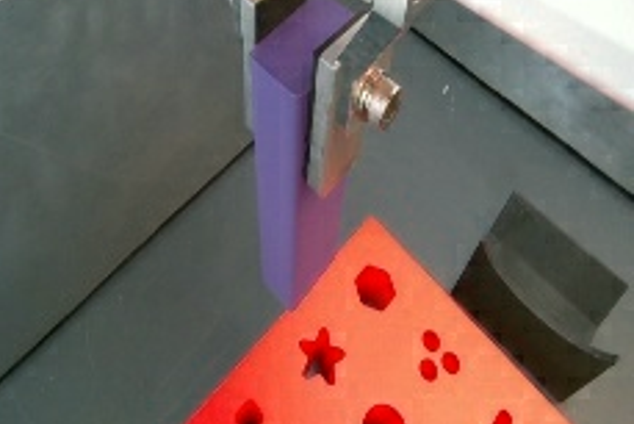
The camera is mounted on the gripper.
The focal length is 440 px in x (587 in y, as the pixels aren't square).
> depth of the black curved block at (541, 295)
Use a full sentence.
The black curved block at (541, 295) lies at roughly 17.2 inches from the camera.
